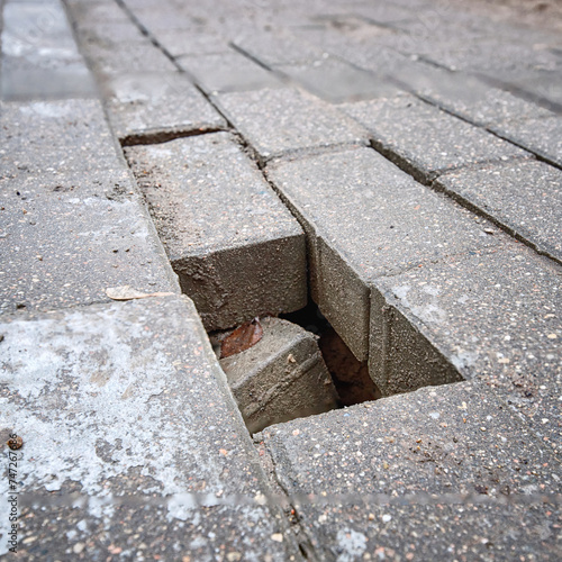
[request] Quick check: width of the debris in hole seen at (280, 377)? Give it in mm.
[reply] 71 mm
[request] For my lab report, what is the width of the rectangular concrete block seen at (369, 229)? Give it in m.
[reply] 0.106 m
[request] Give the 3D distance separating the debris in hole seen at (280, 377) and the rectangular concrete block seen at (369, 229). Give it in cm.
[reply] 11.7 cm
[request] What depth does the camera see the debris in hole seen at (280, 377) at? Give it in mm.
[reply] 547 mm
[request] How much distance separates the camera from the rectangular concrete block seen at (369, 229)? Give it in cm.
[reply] 52.4 cm
